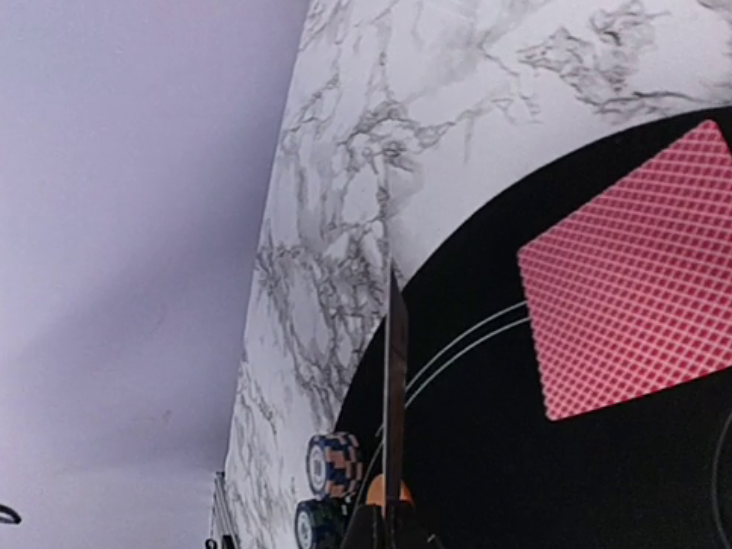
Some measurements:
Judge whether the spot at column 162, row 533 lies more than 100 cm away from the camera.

nope

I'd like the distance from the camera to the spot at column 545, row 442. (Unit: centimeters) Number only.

16.3

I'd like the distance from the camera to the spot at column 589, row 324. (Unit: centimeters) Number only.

15.3

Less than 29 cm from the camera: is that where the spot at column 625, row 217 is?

yep

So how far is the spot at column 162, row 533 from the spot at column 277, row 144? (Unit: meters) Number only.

0.617

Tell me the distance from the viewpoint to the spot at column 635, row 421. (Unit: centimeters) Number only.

13.1

